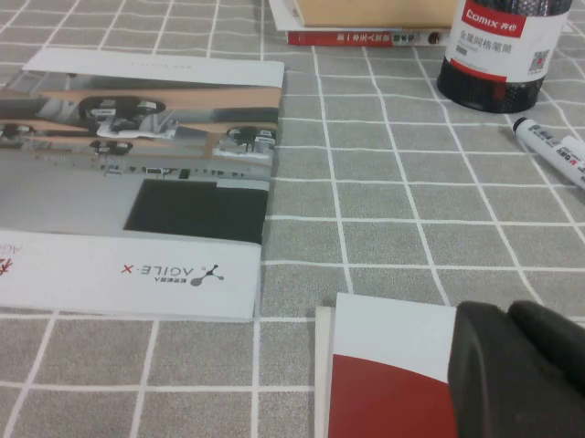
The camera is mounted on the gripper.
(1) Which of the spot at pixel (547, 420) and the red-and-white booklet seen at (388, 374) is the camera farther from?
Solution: red-and-white booklet seen at (388, 374)
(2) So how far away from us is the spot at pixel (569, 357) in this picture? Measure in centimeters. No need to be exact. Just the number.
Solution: 9
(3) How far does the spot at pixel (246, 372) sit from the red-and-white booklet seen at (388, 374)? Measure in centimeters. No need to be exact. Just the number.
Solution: 6
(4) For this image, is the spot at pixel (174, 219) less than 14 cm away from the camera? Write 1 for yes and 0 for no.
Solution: 0
